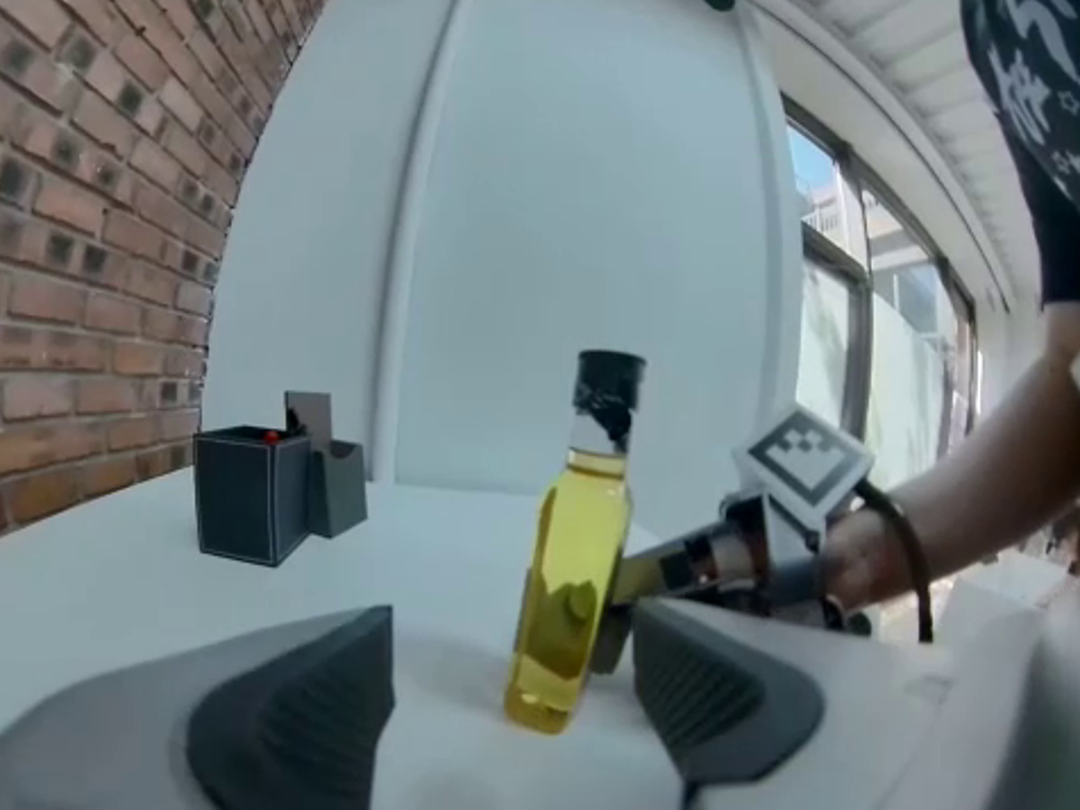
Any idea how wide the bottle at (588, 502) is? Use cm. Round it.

Something like 4 cm.

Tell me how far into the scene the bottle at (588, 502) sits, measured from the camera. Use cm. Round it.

Depth: 15 cm.

